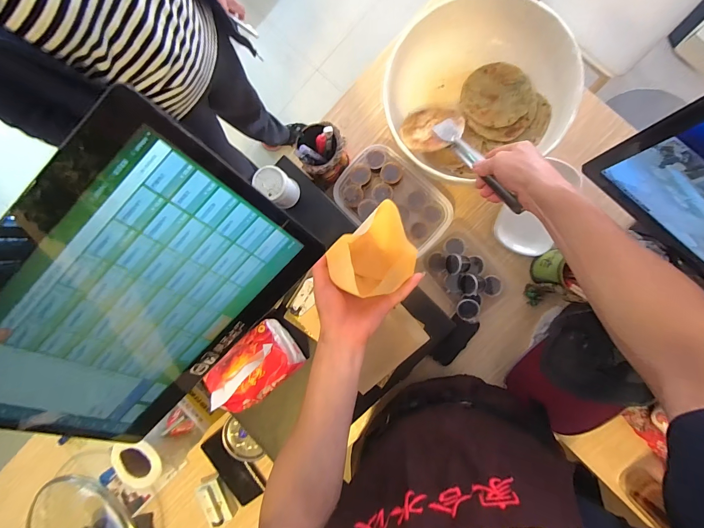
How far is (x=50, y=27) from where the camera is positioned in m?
0.453

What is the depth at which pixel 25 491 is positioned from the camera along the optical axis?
29.62 inches

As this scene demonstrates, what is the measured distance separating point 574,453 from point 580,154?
0.546 m

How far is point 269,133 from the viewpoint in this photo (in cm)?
127.3

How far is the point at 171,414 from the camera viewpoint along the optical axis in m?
0.616

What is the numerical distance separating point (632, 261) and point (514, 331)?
1.101ft

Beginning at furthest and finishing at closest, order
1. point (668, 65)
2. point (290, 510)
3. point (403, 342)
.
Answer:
1. point (668, 65)
2. point (403, 342)
3. point (290, 510)

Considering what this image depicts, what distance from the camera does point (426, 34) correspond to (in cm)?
55.3

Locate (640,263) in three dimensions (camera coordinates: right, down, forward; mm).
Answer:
(281, -1, 323)

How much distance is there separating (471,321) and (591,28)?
902mm

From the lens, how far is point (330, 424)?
1.304ft

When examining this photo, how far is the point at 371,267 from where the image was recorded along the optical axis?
497 millimetres

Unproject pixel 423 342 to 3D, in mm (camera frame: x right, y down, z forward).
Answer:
(115, 127, 536)

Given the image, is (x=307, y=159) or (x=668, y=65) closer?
(x=307, y=159)

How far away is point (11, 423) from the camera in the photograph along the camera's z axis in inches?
12.99

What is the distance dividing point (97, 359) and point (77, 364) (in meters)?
0.016

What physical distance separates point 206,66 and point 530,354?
85.6 cm

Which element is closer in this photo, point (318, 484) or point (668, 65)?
point (318, 484)

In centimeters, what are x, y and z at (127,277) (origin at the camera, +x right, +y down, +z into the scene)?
(-20.2, 1.2, 30.0)

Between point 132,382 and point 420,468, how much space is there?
1.037 feet

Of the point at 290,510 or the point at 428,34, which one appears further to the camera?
the point at 428,34

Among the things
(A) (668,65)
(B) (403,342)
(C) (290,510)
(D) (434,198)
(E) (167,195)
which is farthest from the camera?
(A) (668,65)

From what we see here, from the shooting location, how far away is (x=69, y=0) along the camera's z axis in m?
0.456
